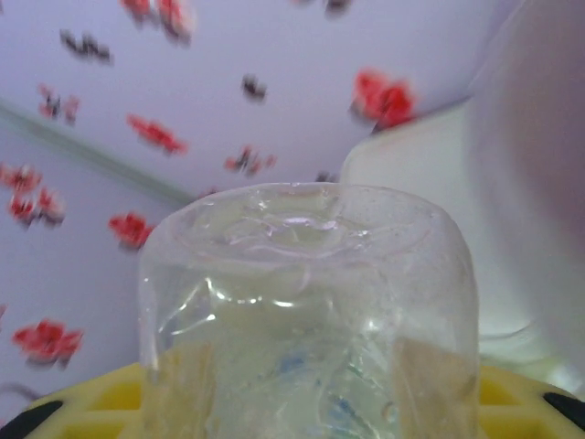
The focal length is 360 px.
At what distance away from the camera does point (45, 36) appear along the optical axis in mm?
471

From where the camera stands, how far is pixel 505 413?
0.057m

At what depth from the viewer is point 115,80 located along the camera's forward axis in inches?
20.75

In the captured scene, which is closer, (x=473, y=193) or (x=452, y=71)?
(x=473, y=193)

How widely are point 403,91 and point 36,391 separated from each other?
2.710ft

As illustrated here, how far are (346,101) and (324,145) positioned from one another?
0.114 metres

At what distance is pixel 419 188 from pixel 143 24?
0.372 m

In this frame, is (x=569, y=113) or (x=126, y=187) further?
(x=126, y=187)

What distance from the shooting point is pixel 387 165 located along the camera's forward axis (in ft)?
1.430

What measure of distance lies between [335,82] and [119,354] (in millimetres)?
725

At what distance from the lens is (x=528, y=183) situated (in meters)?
0.315

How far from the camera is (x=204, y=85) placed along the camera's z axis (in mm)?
495

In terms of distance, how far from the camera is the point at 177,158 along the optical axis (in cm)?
72.7

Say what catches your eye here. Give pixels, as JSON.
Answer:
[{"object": "clear bottle", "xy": [302, 293]}]

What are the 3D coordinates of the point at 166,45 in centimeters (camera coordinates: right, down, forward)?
(-15.9, -21.7, 43.8)

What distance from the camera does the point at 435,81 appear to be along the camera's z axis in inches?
15.66

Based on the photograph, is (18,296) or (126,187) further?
(126,187)

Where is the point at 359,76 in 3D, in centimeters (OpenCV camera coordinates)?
(7.6, -16.9, 41.7)
